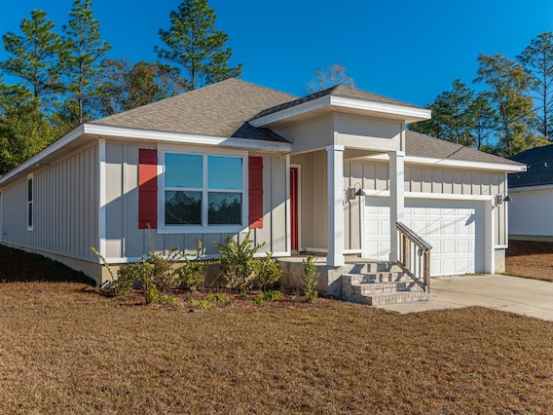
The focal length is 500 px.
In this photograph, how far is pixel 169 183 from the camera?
8755 millimetres

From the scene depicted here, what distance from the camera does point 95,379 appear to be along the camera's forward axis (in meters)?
4.14

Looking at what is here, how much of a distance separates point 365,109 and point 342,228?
2060mm

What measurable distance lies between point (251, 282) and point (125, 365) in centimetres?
449

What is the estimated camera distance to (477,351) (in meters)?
5.20

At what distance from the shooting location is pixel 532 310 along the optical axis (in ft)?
25.4

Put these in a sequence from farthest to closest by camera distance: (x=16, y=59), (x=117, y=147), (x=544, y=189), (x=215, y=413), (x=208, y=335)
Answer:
(x=16, y=59) > (x=544, y=189) > (x=117, y=147) > (x=208, y=335) > (x=215, y=413)

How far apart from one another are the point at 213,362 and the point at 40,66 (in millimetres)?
29226

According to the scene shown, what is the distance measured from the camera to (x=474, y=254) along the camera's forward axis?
13023mm

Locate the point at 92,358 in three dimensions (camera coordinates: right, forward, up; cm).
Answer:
(-174, 466, -143)

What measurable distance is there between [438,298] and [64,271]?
23.1 feet

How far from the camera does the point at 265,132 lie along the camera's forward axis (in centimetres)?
985

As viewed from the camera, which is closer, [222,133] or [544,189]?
[222,133]

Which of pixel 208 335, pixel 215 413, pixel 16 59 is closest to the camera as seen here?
pixel 215 413

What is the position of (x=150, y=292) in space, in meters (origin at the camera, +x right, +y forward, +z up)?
(-1.86, 7.27, -1.25)

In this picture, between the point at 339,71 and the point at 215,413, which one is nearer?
the point at 215,413

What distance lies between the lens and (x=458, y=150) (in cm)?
1327

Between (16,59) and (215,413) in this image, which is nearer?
(215,413)

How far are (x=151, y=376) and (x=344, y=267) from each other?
484 centimetres

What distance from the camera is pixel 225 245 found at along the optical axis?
30.2ft

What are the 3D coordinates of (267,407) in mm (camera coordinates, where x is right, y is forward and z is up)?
(-69, 3679, -1481)

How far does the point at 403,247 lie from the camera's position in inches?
366

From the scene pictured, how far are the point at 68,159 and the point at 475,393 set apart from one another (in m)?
8.89
